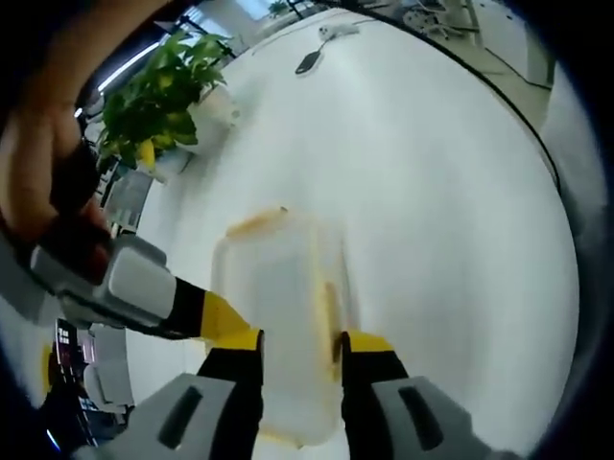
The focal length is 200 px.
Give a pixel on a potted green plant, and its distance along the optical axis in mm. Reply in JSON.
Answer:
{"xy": [159, 101], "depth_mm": 250}

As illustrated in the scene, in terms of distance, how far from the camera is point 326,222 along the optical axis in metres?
0.21

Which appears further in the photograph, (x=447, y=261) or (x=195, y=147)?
(x=195, y=147)

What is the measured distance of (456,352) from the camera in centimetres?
11.0

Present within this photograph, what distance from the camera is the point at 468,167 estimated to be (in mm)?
144

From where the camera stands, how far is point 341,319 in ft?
0.55

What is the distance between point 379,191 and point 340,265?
0.08 m

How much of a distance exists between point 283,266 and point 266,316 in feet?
0.19

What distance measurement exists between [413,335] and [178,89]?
522 mm

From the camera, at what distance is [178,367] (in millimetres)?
277

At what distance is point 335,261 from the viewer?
193 millimetres

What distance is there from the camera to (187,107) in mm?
312

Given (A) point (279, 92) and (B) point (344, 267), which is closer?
(B) point (344, 267)

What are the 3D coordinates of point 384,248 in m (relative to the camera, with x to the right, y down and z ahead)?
(0.072, 0.010, 0.172)

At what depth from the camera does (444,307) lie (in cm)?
12.9

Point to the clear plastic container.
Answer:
[278,307]

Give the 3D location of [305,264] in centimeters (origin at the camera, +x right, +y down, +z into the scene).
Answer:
(0.1, 2.6, 19.8)

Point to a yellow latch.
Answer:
[254,223]

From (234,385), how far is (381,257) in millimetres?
154

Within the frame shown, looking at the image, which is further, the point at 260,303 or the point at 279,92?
the point at 279,92
